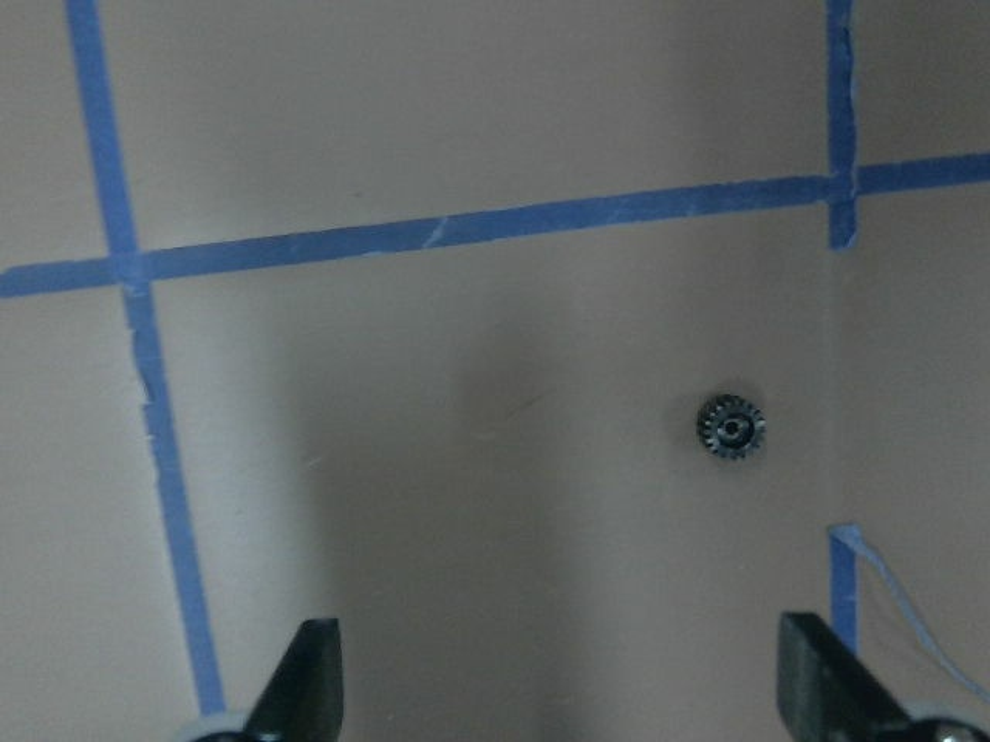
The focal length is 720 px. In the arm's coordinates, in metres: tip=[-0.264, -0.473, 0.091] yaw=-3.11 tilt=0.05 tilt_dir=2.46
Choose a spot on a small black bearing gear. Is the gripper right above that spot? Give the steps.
Small black bearing gear: pixel (730, 421)
Going straight down, the gripper lands at: (523, 488)
Gap right in the picture ~ 0.074 m
Gap up in the picture ~ 0.025 m
Picture right, in the arm's axes = (cos(yaw), sin(yaw)) = (cos(-3.11), sin(-3.11)) = (-1.000, -0.032)
Picture up, in the arm's axes = (-sin(yaw), cos(yaw)) = (0.032, -1.000)
Move = gap right * picture right + gap up * picture up = 0.074 * (-1.000, -0.032) + 0.025 * (0.032, -1.000) = (-0.073, -0.027) m
Target = tip + move = (-0.264, -0.473) + (-0.073, -0.027) = (-0.337, -0.500) m
Distance to move = sqrt((-0.073)**2 + (-0.027)**2) = 0.078 m
Lined up (within 0.02 m)? 0.078 >= 0.02, so no
